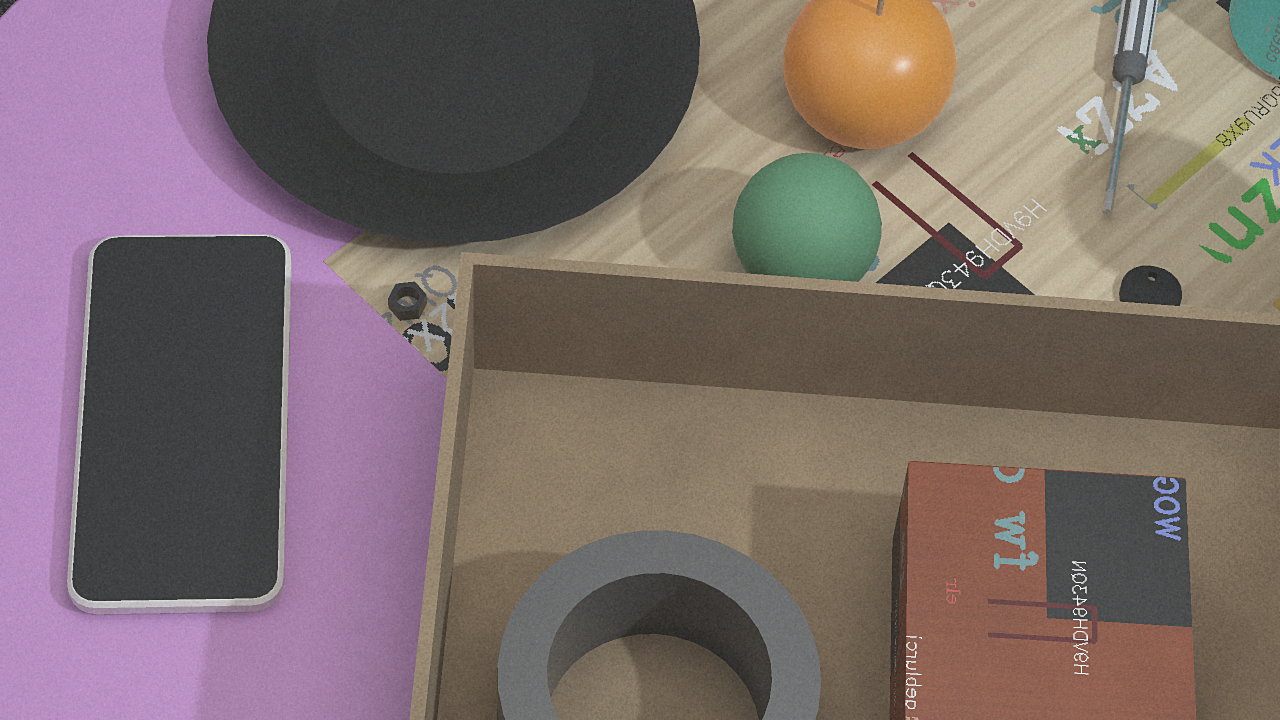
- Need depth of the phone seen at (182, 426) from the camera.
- 106.2 centimeters
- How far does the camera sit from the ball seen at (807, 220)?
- 106.8 centimeters
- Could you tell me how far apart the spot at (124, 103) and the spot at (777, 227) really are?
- 27.2 centimeters
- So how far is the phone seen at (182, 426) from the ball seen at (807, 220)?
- 24.3 centimeters
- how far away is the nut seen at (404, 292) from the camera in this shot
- 110.3 centimeters
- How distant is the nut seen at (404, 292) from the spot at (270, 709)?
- 17.8 centimeters
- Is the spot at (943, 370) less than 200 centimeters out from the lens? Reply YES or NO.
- YES
